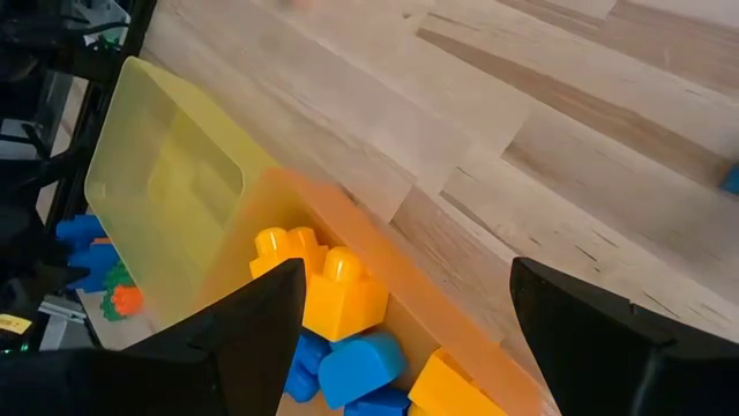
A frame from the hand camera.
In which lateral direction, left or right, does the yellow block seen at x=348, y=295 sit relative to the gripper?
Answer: left
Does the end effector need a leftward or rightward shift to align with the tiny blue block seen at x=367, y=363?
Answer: left
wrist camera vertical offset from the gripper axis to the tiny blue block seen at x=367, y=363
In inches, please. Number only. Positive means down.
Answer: +5.4
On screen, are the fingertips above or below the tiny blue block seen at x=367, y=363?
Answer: above
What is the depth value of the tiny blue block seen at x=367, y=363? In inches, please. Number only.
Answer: 10.3
